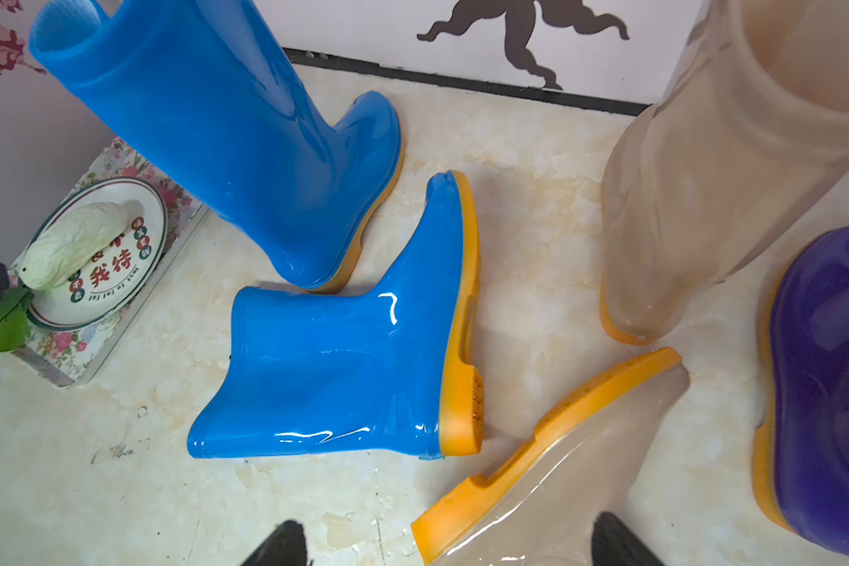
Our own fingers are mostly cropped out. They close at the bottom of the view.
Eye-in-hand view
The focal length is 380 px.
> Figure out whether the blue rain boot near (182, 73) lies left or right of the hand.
Left
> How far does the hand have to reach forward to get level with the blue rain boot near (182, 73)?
About 16.8 cm
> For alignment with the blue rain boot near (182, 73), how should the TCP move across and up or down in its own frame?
Left 14.1 cm, up 10.9 cm
